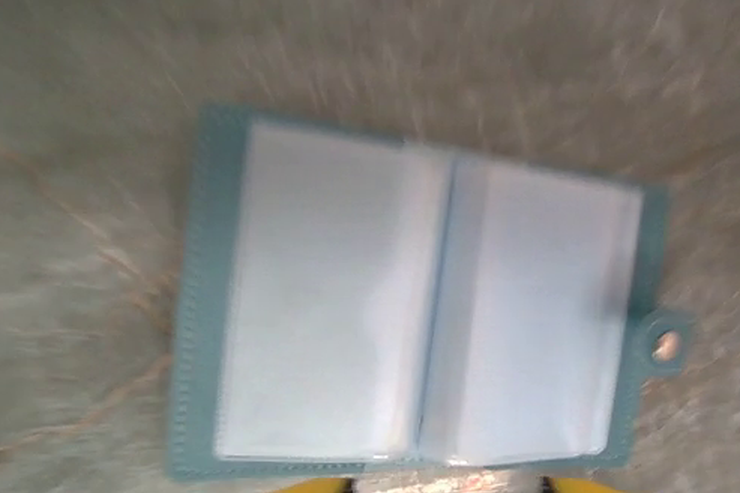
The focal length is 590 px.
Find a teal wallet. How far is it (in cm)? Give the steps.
Location: (395, 304)
Edges: (181, 289), (684, 348)
Span in pixels = √((684 − 181)² + (348 − 289)²) = 506 px
Real span ≈ 16.4 cm
Distance from the camera = focal length × real span ÷ span in pixels = 590 × 16.4 ÷ 506 = 19.1 cm
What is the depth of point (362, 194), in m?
0.176
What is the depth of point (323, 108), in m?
0.172
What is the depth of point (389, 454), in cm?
18.5
